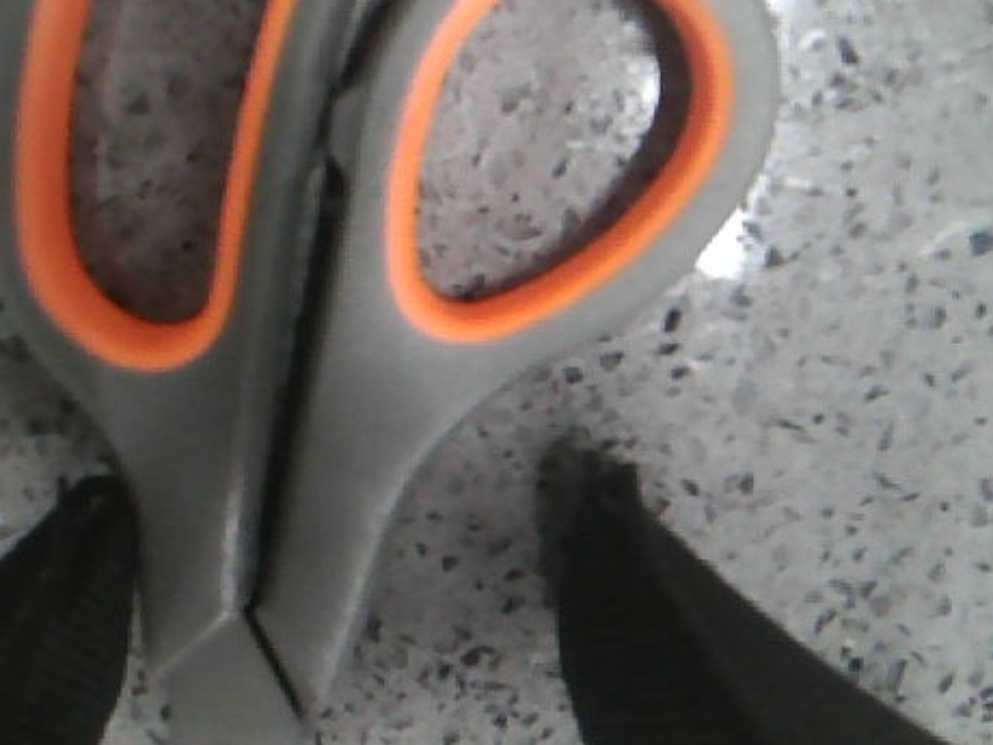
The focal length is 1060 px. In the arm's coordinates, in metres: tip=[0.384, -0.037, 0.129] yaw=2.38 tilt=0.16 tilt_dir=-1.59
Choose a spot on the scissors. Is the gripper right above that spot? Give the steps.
Scissors: pixel (273, 420)
Going straight down, the gripper lands at: (357, 541)
Gap right in the image ≈ -0.010 m
Gap up in the image ≈ 0.014 m
Image right, in the arm's axes = (cos(yaw), sin(yaw)) = (cos(2.38), sin(2.38)) = (-0.724, 0.690)
Image up, in the arm's axes = (-sin(yaw), cos(yaw)) = (-0.690, -0.724)
Move = gap right * image right + gap up * image up = -0.010 * (-0.724, 0.690) + 0.014 * (-0.690, -0.724) = (-0.002, -0.017) m
Target = tip + move = (0.384, -0.037) + (-0.002, -0.017) = (0.382, -0.054) m
Length of the move = sqrt((-0.002)^2 + (-0.017)^2) = 0.017 m
Lined up (within 0.02 m)? 0.017 < 0.02, so yes
